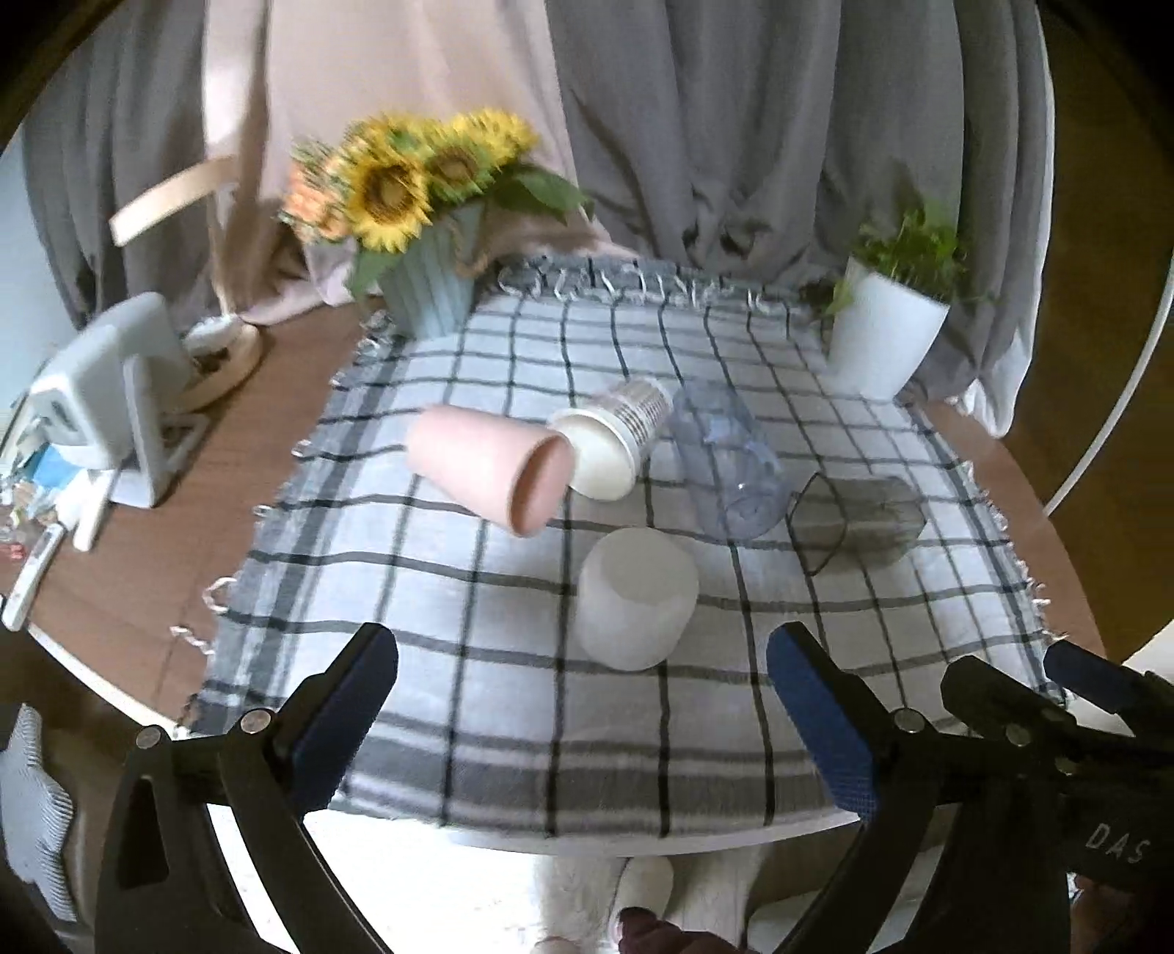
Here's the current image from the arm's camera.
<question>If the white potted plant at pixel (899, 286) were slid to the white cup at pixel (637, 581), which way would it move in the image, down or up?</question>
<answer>Down</answer>
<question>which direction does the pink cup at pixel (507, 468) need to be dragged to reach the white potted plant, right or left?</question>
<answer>Right</answer>
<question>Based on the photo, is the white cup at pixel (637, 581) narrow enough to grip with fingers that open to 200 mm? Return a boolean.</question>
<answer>True</answer>
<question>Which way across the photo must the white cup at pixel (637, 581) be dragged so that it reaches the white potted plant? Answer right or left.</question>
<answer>Right</answer>
